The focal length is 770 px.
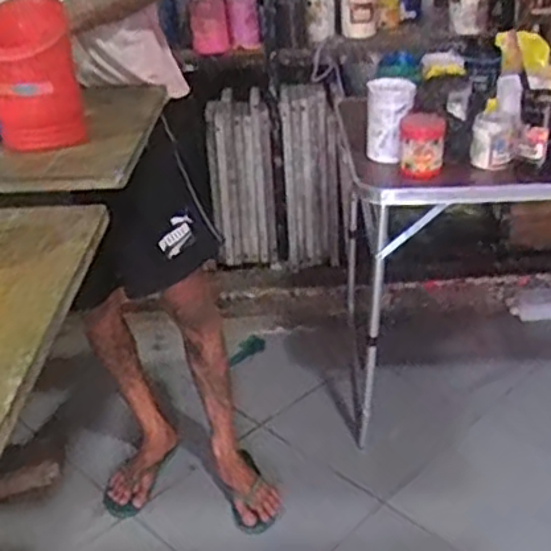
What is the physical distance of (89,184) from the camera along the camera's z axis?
972 mm

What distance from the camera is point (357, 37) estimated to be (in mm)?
2327

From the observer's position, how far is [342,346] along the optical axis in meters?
2.314

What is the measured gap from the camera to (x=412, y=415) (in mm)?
1850

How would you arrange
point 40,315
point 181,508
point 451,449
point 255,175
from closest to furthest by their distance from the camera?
point 40,315 < point 181,508 < point 451,449 < point 255,175

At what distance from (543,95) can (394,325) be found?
1056mm

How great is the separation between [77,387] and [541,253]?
1.408 metres

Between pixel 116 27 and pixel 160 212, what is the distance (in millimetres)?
321

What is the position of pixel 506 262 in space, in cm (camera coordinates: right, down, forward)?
(71.6, -4.1, 234.7)

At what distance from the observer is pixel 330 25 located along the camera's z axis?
218.9 centimetres

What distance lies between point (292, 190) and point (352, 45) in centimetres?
44.8

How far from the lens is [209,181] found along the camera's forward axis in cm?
237.1

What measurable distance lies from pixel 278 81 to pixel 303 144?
0.191 meters

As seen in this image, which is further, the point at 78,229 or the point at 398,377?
the point at 398,377

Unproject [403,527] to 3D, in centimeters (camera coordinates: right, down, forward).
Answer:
(25.9, 51.1, 152.0)

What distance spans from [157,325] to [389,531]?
2.848 ft

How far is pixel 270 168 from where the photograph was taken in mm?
2319

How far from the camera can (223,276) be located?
2.339 m

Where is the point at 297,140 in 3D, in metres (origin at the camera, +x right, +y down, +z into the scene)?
(0.067, -0.392, 2.263)

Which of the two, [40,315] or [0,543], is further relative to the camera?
[0,543]

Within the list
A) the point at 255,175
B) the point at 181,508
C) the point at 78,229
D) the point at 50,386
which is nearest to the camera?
the point at 78,229

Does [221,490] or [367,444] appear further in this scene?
[367,444]

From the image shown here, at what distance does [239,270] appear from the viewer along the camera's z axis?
2.364m
